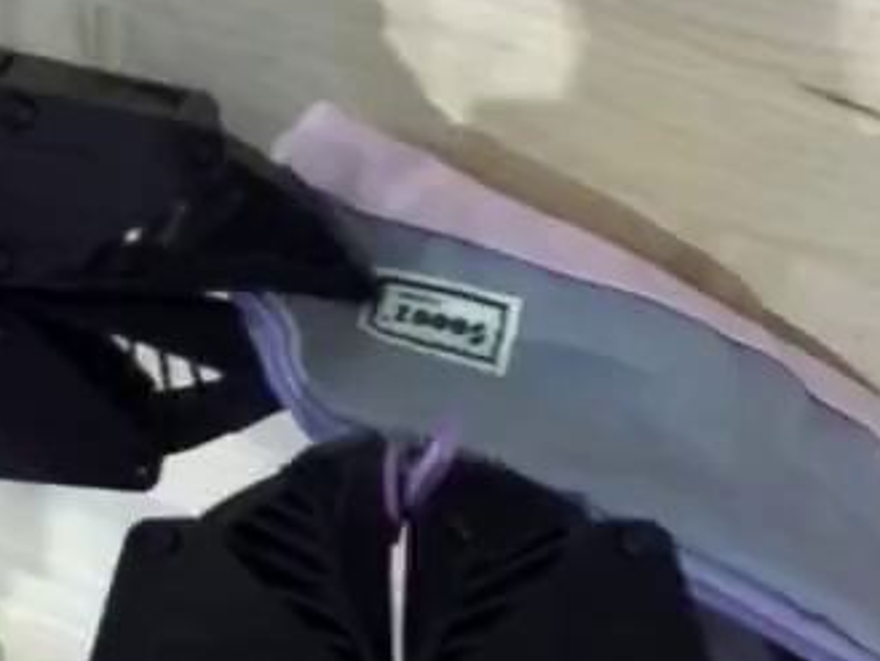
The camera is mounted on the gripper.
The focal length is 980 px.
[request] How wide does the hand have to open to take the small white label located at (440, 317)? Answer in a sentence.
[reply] The small white label located at (440, 317) has a width of 0.020m.
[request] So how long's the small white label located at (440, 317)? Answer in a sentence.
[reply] The real-world length of the small white label located at (440, 317) comes to approximately 0.035m.
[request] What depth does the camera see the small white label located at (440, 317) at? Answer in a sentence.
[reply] Seen from the camera, the small white label located at (440, 317) lies at a depth of 0.245m.
